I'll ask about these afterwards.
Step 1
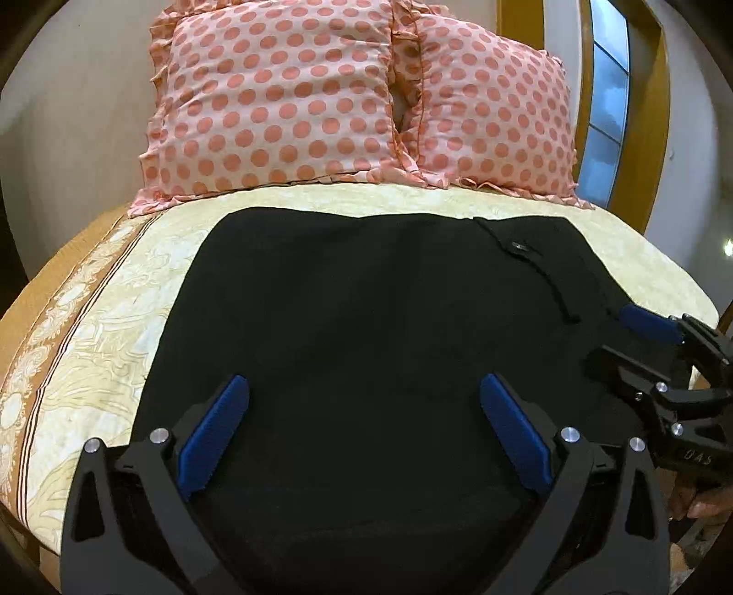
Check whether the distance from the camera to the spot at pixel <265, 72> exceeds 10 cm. Yes
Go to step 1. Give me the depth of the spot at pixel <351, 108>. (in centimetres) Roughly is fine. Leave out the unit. 37
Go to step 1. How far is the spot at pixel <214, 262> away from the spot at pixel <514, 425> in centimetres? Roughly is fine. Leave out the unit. 18
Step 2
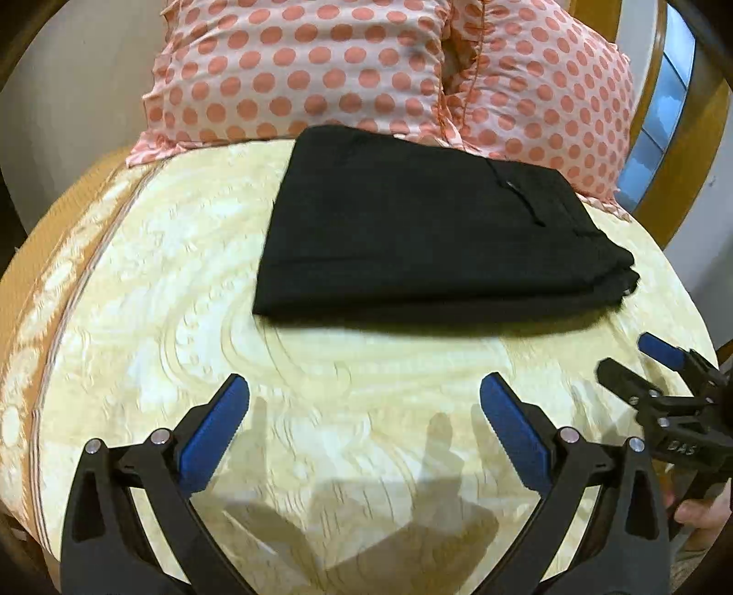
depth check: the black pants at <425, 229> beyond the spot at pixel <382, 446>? Yes
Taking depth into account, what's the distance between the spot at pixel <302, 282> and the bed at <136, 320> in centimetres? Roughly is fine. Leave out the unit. 12
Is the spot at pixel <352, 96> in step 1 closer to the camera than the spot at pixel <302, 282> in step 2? No
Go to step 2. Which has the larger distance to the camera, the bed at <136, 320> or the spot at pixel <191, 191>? spot at pixel <191, 191>
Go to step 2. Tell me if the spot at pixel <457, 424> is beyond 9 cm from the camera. Yes
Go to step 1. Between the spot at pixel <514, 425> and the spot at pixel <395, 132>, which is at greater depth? spot at pixel <395, 132>
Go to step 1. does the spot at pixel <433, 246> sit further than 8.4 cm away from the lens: Yes
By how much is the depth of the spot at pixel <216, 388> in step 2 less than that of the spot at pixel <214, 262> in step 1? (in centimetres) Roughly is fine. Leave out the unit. 4
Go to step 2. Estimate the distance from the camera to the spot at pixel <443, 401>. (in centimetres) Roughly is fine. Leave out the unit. 13
